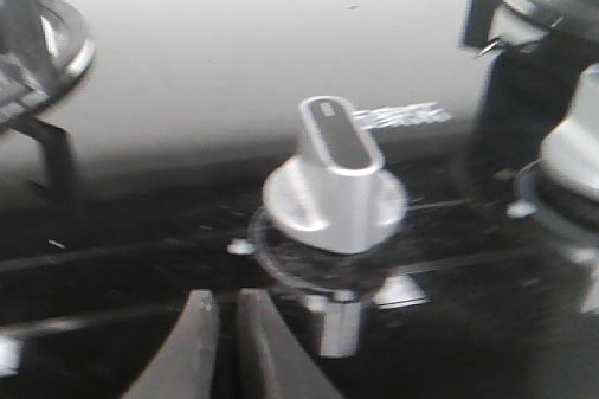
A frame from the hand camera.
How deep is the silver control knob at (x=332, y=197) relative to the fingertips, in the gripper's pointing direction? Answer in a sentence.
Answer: Depth-wise, along the approach, the silver control knob at (x=332, y=197) lies in front of the fingers by 0.054 m.
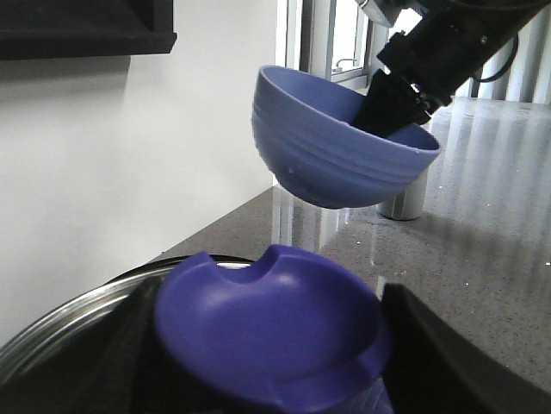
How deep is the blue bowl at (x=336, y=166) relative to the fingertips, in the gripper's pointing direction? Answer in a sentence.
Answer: Depth-wise, along the approach, the blue bowl at (x=336, y=166) lies in front of the fingers by 0.178 m.
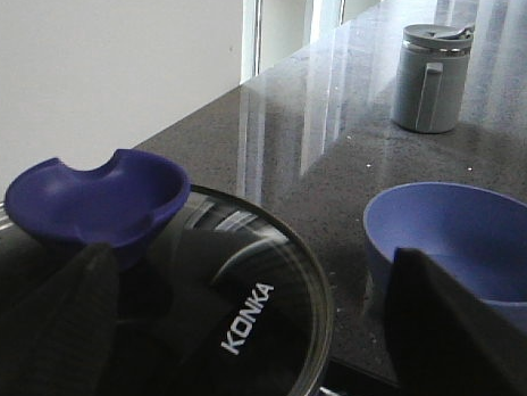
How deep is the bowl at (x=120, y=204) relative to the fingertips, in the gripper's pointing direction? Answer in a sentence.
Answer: Depth-wise, along the approach, the bowl at (x=120, y=204) lies in front of the fingers by 0.080 m.
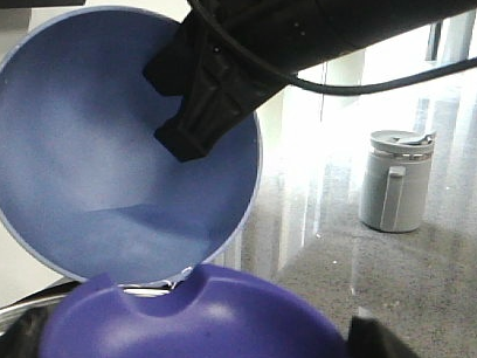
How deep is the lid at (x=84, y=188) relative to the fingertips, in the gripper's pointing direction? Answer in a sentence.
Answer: Depth-wise, along the approach, the lid at (x=84, y=188) lies in front of the fingers by 0.209 m.
